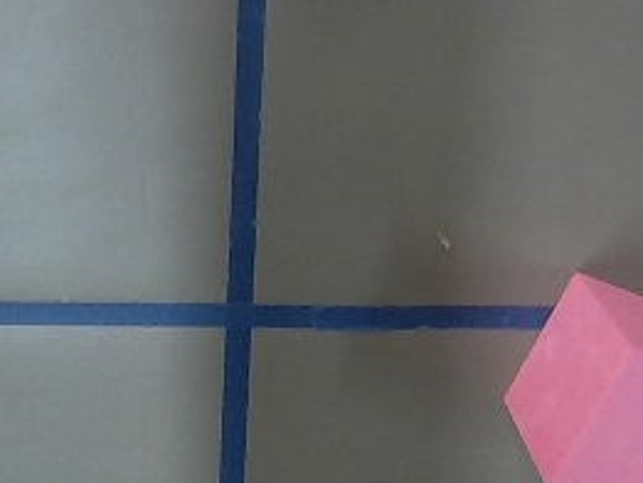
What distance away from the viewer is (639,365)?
15.46 inches

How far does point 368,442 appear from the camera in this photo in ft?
1.532

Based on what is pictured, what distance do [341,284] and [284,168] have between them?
51 mm

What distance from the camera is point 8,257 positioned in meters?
0.422

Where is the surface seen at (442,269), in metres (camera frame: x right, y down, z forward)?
(0.045, 0.010, 0.440)

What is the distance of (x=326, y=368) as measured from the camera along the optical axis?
1.484ft

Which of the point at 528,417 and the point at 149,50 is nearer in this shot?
the point at 149,50

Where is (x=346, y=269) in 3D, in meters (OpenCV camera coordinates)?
(0.009, 0.010, 0.437)

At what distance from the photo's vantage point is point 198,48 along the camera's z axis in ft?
1.308

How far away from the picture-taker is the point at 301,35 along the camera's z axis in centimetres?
40.0

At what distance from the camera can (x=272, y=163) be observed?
16.46 inches

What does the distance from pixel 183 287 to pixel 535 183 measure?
0.445 feet

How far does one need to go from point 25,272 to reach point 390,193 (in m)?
0.139

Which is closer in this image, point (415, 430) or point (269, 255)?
point (269, 255)

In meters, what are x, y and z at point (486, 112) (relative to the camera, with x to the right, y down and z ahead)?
(0.059, -0.047, 0.418)

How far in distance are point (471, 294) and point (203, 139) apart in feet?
0.390

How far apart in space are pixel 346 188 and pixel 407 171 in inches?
0.91

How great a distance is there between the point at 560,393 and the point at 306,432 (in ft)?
0.332

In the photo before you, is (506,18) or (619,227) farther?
(619,227)

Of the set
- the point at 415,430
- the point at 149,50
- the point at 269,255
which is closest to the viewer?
the point at 149,50

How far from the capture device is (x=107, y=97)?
402 millimetres

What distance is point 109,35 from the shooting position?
39.4 cm

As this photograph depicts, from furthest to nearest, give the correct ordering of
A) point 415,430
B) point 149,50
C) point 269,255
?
1. point 415,430
2. point 269,255
3. point 149,50
